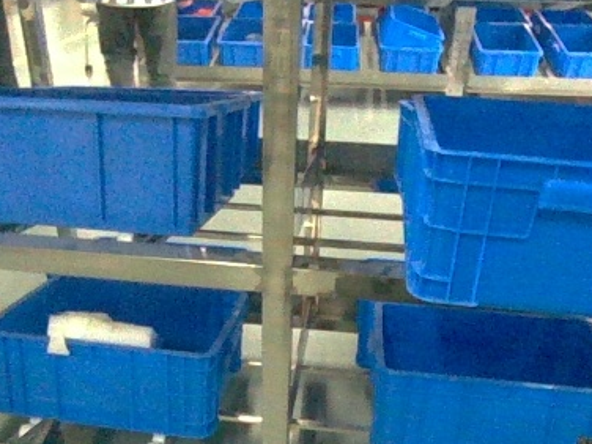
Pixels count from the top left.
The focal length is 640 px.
Is the separation between the surface at (x=531, y=181) and the camera under 40 cm?
=> no
At what distance from the camera does the surface at (x=425, y=235) appear? Answer in centimeters. Number only.
=> 67.2
Need depth of the surface at (x=186, y=270) from the camera. Answer in centimeters. Number only.
=> 81.1
Checking: how far is the surface at (x=397, y=378) from my camera right now? Answer in centimeters. Number only.
=> 102.4
Could you work out the distance between the surface at (x=531, y=181) and the surface at (x=186, y=270)? Answer in centimeters. Number only.
=> 42.5
Compared with the surface at (x=583, y=224), is the surface at (x=164, y=236) closer to the camera?
=> no
The surface at (x=331, y=314) — depth? Answer in centimeters. Number only.
=> 171.4
If you measured straight from the surface at (x=397, y=378) to the surface at (x=425, y=235) with a ruler, what would you get? Answer in centimeters. Number only.
=> 42.8
